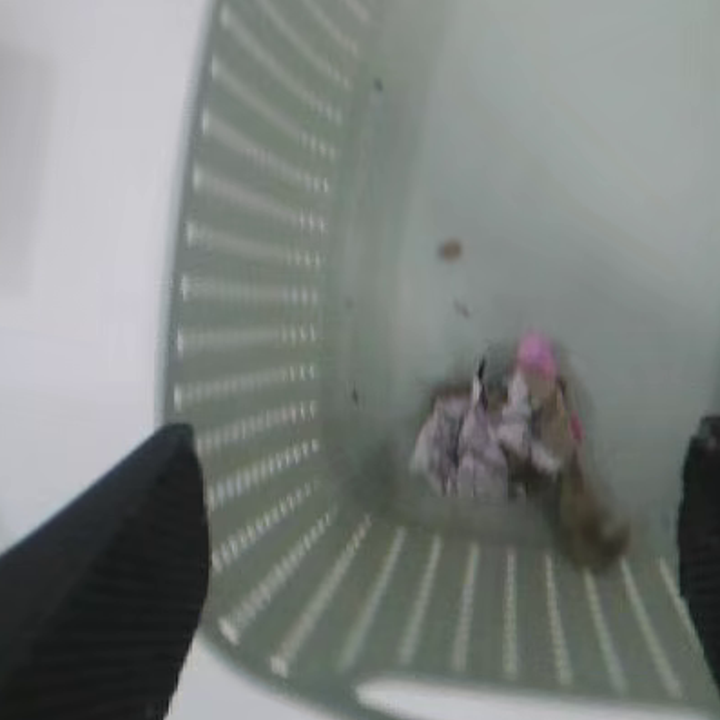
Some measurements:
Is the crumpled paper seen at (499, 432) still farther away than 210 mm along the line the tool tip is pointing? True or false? false
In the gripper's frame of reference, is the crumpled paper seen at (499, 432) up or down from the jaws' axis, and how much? down 2.6 in
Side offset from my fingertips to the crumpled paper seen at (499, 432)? right 0.7 in
